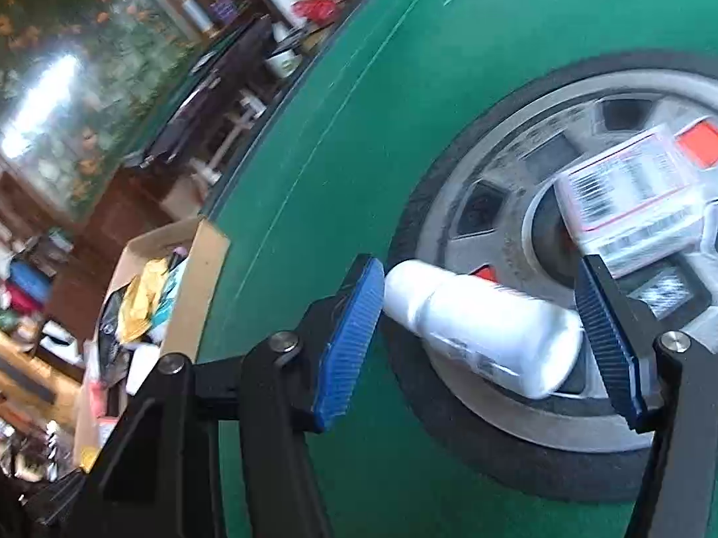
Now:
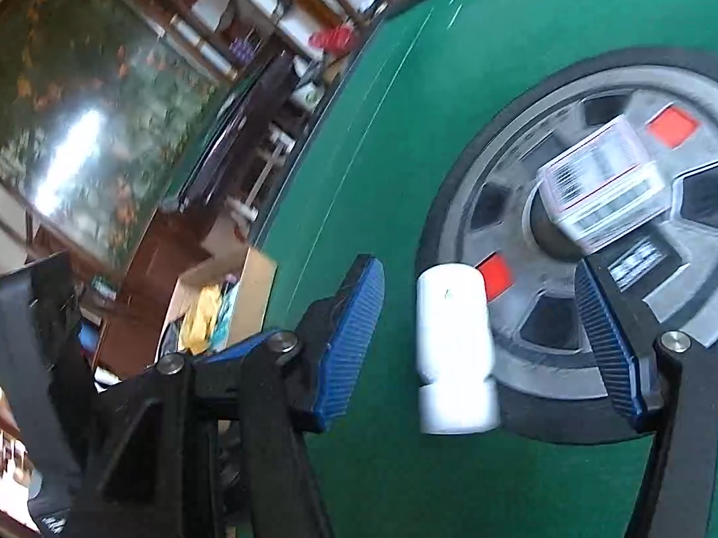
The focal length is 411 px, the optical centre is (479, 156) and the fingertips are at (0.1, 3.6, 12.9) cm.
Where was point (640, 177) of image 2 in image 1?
[683, 202]
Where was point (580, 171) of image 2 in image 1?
[609, 186]
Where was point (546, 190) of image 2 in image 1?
[568, 204]
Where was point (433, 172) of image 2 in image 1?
[415, 161]
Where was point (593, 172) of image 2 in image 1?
[627, 189]
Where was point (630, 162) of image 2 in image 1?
[674, 183]
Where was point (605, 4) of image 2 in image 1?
[623, 2]
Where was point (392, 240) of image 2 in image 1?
[363, 233]
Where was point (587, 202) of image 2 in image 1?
[619, 224]
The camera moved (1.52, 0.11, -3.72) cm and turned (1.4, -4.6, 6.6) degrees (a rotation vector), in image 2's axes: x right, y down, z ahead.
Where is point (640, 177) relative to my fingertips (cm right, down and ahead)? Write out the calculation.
In image 1: (683, 202)
Lens distortion: too large to triangulate
Estimated depth ≈ 16.0 cm
Right of the camera ≈ 6.7 cm
Down from the camera ≈ 0.9 cm
Offset = (right, down, depth) - fingertips = (6.7, 0.9, 16.0) - (0.1, 3.6, 12.9) = (6.6, -2.7, 3.1) cm
Between the fingers? no
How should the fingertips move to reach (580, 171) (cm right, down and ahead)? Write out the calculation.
In image 1: (609, 186)
Lens distortion: small
Corrected for the turn = (609, 186) rotated by (-1.4, 4.6, -6.6) degrees = (650, 180)
Parallax in x = 650 - 580 = 70 px
Pixels from centre = 650 - 479 = 171 px
Depth = (focal length · move right - pixels from centre · move ahead) / parallax = (411 · 1.52 - 171 · (-3.72)) / 70 = (624.72 - (-636.12)) / 70 = 1260.84 / 70 = 18.0 cm
Right of the camera = (x - centre x) · depth / focal length = (580 - 479) · 18.0 / 411 = 4.4 cm
Down from the camera = (y - centre y) · depth / focal length = (171 - 156) · 18.0 / 411 = 0.7 cm
Offset = (right, down, depth) - fingertips = (4.4, 0.7, 18.0) - (0.1, 3.6, 12.9) = (4.3, -2.9, 5.1) cm
Between the fingers? no
